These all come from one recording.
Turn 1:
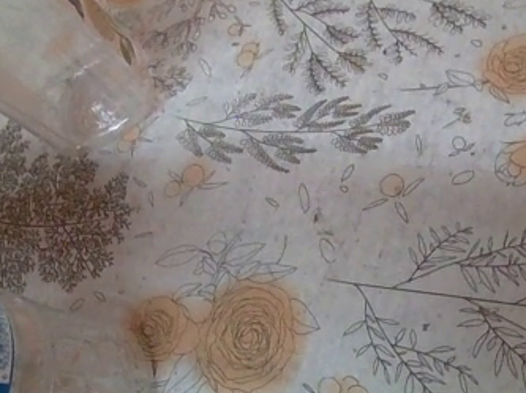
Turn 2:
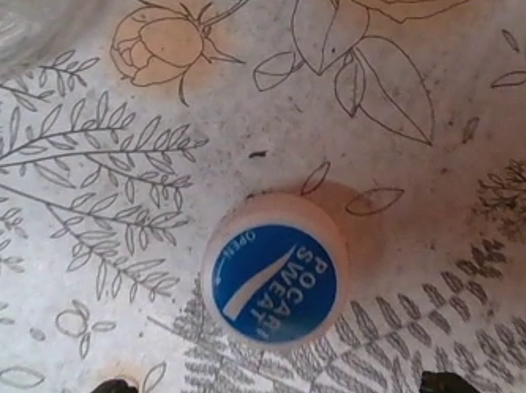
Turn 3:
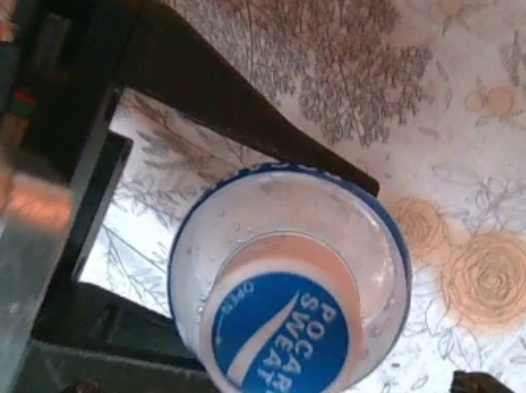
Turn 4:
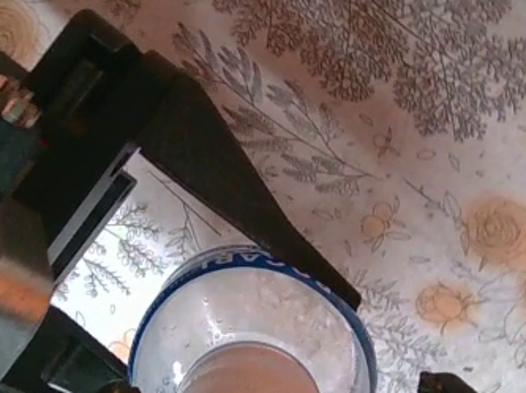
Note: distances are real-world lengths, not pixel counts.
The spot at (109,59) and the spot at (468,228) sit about 0.173 meters from each other.
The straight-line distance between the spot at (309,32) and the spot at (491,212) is 0.108 meters.
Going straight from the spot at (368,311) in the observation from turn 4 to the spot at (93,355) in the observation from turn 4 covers 0.125 meters.
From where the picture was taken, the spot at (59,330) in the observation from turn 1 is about 0.209 meters away.
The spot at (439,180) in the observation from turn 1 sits 0.221 meters from the camera.
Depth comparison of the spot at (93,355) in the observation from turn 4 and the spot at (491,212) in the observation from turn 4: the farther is the spot at (491,212) in the observation from turn 4.
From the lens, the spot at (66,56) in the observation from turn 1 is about 0.252 meters away.
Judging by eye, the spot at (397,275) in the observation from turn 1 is 0.213 meters from the camera.
